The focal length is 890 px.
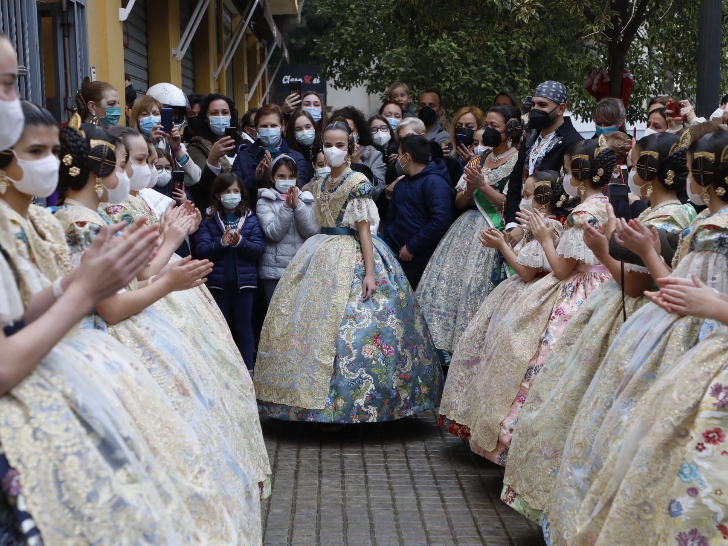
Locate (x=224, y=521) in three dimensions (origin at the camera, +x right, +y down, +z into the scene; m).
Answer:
(-0.42, 0.75, 2.70)

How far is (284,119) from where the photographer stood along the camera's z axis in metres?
8.21

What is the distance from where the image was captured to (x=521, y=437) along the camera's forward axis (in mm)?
4211

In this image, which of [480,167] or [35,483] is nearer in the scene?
[35,483]

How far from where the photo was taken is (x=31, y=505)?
6.70ft

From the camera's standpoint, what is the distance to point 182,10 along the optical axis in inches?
515

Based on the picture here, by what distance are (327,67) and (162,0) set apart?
5064mm

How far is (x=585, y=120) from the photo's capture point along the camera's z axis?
44.6 ft

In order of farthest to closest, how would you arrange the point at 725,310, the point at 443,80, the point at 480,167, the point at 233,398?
the point at 443,80
the point at 480,167
the point at 233,398
the point at 725,310

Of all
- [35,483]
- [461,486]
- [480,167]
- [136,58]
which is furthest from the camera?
[136,58]

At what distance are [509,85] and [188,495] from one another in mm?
11443

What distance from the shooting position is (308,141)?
7.41 metres

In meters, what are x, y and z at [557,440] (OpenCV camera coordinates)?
(0.86, 0.74, 3.97)

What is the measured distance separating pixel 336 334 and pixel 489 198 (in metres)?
1.78

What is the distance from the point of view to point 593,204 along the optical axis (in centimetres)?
422

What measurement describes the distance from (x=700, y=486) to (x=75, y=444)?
1.72m

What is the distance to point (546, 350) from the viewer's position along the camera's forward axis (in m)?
4.65

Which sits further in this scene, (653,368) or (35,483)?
(653,368)

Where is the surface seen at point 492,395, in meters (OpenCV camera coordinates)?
(0.69, 0.66, 4.83)

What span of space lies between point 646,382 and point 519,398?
1.64m

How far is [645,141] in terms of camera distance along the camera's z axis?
3.85 metres

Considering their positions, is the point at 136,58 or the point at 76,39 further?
the point at 136,58

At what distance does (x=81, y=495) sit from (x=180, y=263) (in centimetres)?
139
